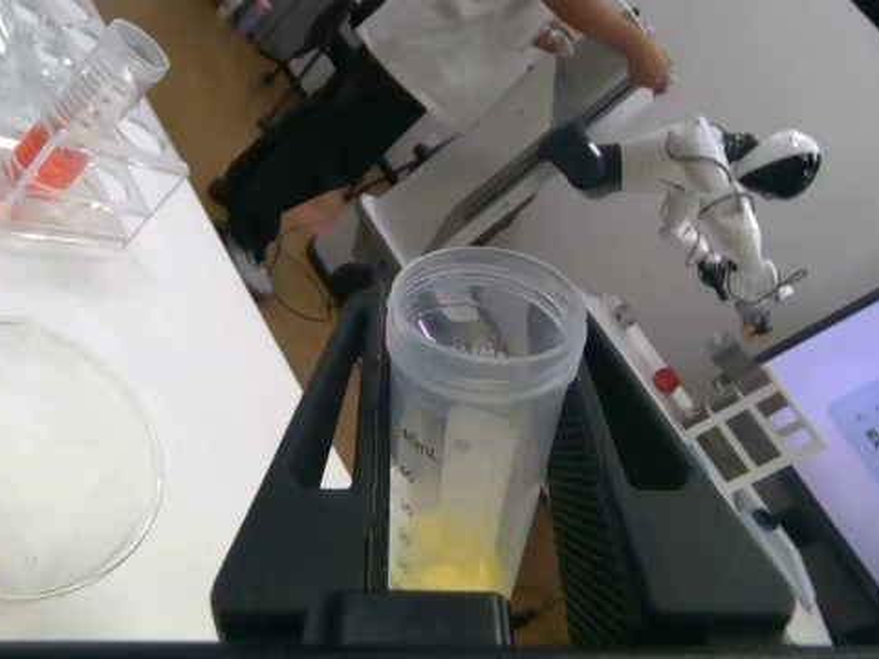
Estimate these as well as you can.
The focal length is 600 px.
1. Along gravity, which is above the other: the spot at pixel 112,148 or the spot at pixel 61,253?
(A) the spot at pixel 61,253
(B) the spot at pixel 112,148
(B)
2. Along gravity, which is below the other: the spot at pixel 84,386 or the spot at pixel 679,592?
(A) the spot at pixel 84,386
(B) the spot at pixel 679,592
(A)
